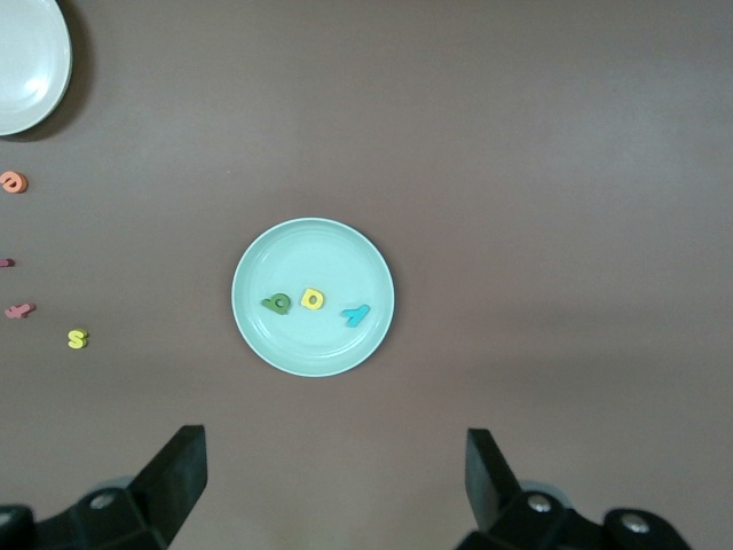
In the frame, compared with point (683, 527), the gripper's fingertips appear higher.
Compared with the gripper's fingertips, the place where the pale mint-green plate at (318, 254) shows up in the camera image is higher.
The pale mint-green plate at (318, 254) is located 39.9 centimeters from the end effector's fingertips.
